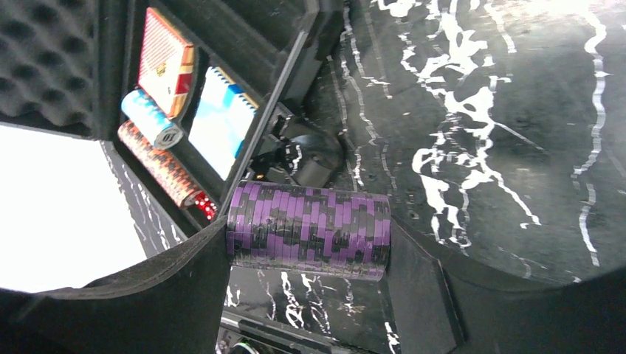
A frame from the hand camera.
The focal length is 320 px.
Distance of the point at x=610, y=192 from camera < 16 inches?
yes
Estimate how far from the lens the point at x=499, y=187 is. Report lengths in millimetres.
215 millimetres, roughly.
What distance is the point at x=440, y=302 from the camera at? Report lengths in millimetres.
Somewhere near 76 millimetres.
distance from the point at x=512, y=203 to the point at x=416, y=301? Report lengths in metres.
Roughly 0.160 metres in a straight line.
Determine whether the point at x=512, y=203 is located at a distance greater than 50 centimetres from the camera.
no
